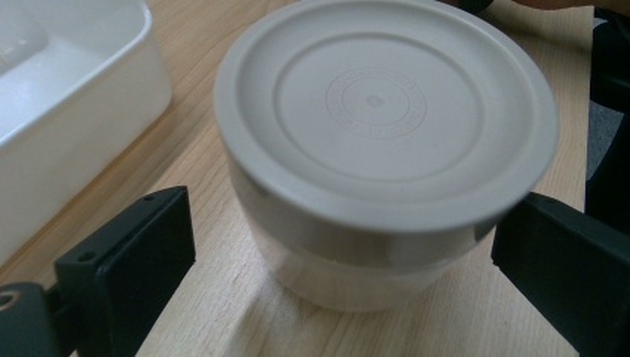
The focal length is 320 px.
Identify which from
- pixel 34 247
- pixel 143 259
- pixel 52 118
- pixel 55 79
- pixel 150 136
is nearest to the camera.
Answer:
pixel 143 259

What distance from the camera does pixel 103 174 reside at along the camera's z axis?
165 millimetres

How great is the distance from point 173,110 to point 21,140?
0.273 ft

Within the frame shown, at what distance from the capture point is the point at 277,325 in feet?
0.418

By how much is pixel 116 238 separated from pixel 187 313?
79mm

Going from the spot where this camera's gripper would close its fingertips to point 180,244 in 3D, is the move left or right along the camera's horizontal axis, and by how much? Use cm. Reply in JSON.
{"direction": "left", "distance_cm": 4.4}

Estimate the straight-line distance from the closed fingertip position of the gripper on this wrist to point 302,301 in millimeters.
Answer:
49

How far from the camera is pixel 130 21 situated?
16.7 cm

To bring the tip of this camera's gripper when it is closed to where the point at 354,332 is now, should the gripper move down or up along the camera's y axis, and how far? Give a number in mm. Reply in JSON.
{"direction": "down", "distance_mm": 53}

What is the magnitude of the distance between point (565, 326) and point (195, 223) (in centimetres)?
13.8

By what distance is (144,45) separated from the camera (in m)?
0.145

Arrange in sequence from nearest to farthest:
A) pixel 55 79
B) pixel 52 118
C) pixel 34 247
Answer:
pixel 52 118
pixel 34 247
pixel 55 79

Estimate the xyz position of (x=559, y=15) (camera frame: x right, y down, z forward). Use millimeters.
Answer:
(181, -121, 237)

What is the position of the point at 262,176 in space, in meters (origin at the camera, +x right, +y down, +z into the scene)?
(-0.010, -0.001, 0.063)

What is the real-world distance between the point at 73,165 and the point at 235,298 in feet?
0.299

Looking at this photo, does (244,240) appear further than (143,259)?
Yes

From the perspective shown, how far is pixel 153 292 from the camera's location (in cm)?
7.2

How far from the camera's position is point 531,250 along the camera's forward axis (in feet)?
0.252

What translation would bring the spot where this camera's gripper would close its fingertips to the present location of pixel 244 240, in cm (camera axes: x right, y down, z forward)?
(-4.2, 2.0, 3.3)

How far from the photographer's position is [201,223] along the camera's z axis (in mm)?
151

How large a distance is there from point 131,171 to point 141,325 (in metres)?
0.120

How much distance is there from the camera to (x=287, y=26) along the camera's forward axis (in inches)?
3.50

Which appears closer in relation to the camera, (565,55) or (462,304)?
(462,304)

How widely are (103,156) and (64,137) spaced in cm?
2.5

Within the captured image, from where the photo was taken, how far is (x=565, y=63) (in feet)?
0.691

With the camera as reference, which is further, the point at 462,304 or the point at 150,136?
the point at 150,136

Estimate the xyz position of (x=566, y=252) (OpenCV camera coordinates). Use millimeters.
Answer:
(53, 16, 68)
